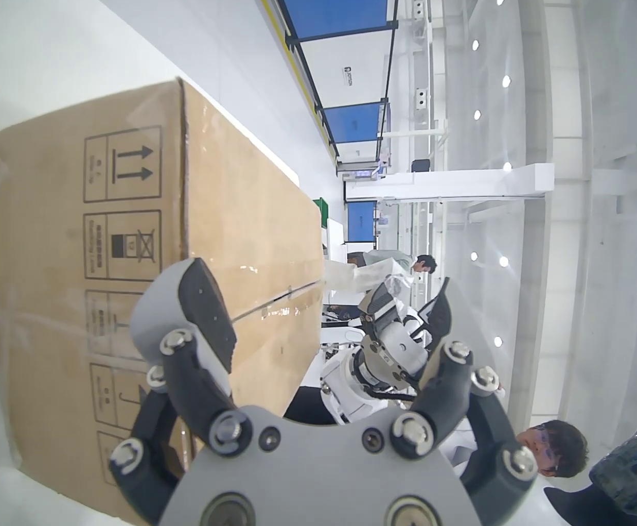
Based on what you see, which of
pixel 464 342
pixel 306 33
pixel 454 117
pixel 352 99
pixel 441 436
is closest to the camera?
pixel 441 436

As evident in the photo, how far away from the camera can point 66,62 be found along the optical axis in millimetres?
182

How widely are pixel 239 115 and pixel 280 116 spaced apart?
0.885 meters

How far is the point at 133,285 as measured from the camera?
115 millimetres

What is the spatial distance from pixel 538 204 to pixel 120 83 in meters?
5.745

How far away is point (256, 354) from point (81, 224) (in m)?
0.134

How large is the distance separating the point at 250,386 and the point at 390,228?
699.5cm

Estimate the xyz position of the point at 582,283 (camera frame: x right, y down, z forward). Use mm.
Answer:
(4301, 336, 3666)

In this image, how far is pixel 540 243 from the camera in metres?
4.124

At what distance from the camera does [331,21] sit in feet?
7.729

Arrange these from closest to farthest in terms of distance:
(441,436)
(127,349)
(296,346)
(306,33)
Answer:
(441,436)
(127,349)
(296,346)
(306,33)

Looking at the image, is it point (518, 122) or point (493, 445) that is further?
point (518, 122)

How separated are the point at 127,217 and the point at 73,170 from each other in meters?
0.045

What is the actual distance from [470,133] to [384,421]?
6.718 m

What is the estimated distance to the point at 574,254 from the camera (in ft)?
12.223

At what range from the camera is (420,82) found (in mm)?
5195

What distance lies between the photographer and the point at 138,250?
0.114 metres

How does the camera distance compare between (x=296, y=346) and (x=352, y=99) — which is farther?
(x=352, y=99)

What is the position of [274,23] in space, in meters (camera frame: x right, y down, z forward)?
(-0.422, -2.258, 2.219)

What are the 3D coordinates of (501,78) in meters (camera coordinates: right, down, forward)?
(3.423, -3.468, 4.295)

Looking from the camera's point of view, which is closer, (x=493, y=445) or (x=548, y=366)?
(x=493, y=445)

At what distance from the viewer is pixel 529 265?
14.232 feet

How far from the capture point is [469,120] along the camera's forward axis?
16.906 ft
